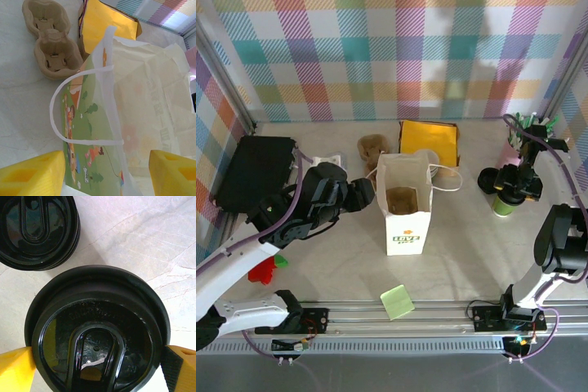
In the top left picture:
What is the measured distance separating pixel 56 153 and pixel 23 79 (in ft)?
1.126

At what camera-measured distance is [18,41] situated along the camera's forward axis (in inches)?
16.16

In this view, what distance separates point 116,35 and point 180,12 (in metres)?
0.378

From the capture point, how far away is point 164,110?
27.6 centimetres

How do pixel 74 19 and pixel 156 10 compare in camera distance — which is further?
pixel 156 10

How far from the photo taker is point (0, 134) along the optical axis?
32.9 cm

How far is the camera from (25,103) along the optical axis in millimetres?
368

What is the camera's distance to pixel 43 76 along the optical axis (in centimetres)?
40.6

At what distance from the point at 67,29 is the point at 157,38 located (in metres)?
0.440

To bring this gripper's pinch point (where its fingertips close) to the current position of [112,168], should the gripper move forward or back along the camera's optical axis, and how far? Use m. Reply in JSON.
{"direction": "forward", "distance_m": 0.078}

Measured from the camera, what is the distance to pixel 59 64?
41.6 cm

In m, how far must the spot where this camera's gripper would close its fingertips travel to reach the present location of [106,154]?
0.094

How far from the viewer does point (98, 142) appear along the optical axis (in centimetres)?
19.6

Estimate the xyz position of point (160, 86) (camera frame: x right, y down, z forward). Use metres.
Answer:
(0.111, -0.021, 0.282)

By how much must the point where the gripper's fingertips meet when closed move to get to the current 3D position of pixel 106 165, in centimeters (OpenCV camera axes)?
(0.5, 4.2, 9.1)

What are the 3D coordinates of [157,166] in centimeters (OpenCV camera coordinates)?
(3.0, 3.4, 7.8)

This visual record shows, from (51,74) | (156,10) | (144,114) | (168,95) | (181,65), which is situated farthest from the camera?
(156,10)

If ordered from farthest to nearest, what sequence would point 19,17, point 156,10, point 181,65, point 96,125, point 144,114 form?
1. point 156,10
2. point 19,17
3. point 144,114
4. point 181,65
5. point 96,125

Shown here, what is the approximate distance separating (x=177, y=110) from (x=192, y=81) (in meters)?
0.535

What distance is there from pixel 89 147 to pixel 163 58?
17.9cm

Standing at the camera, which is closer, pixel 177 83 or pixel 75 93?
pixel 177 83

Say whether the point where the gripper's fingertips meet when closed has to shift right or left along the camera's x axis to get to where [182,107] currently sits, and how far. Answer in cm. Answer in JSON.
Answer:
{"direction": "right", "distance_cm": 13.0}

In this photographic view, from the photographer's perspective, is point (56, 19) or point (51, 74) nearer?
point (51, 74)

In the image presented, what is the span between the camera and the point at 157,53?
0.248 meters

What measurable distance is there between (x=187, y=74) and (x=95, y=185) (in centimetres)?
21.0

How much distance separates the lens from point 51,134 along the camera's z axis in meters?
0.370

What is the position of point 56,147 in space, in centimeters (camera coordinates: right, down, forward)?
(-9.3, 11.1, 36.5)
